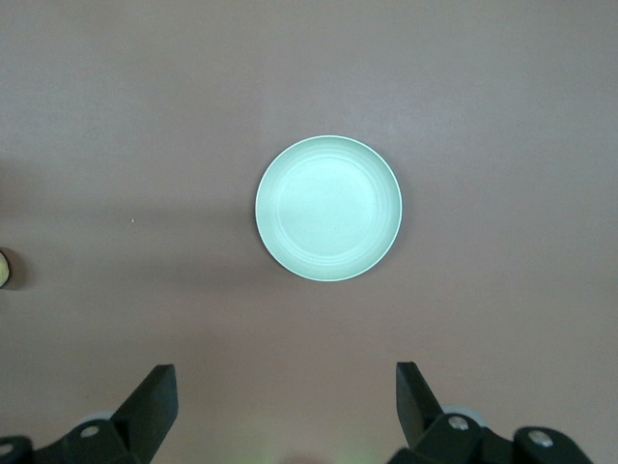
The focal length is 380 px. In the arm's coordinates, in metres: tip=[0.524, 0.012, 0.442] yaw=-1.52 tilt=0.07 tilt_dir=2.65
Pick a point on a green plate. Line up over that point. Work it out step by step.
Green plate: pixel (329, 195)
Spot straight below the gripper: (311, 223)
Gap right in the image ≈ 0.028 m
Gap up in the image ≈ 0.044 m
Image right, in the arm's axes = (cos(yaw), sin(yaw)) = (cos(-1.52), sin(-1.52)) = (0.051, -0.999)
Image up, in the arm's axes = (-sin(yaw), cos(yaw)) = (0.999, 0.051)
Move = gap right × image right + gap up × image up = 0.028 × (0.051, -0.999) + 0.044 × (0.999, 0.051) = (0.045, -0.026) m
Target = tip + move = (0.524, 0.012) + (0.045, -0.026) = (0.569, -0.014) m
Distance to move = √(0.045² + (-0.026)²) = 0.052 m
Lined up already (within 0.02 m)? 0.052 ≥ 0.02, so no
